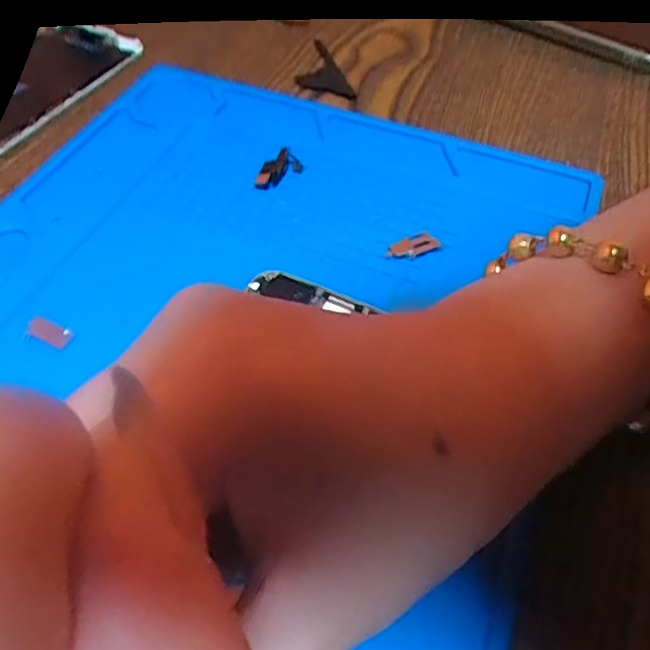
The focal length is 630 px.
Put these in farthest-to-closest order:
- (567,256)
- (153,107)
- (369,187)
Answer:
1. (153,107)
2. (369,187)
3. (567,256)

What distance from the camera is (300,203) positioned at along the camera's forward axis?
26.9cm

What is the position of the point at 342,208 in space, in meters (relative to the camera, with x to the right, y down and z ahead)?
(0.007, -0.049, 0.267)

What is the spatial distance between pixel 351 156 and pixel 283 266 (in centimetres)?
7.1

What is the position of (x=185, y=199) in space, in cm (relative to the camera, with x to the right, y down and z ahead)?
(-6.0, -5.3, 26.9)

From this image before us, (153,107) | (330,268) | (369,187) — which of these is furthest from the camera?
(153,107)

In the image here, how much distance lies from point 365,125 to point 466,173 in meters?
0.06

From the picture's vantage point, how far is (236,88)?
0.32 metres

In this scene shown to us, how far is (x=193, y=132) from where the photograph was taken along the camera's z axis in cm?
29.7

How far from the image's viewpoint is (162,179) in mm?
277

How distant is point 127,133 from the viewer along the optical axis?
294 mm

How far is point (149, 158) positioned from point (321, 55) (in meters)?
0.12

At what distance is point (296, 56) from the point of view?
13.73 inches

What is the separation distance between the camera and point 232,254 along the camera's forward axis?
0.25m

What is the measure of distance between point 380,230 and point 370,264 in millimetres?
21

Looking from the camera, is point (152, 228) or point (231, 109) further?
point (231, 109)

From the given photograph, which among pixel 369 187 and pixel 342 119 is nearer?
pixel 369 187

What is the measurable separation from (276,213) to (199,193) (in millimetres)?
35

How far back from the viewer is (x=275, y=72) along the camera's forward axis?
1.116 feet

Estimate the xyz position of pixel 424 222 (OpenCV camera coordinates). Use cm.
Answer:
(4.1, -4.3, 26.2)

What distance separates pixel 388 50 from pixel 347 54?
23 mm

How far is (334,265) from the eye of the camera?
24.8cm

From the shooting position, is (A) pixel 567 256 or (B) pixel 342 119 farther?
(B) pixel 342 119
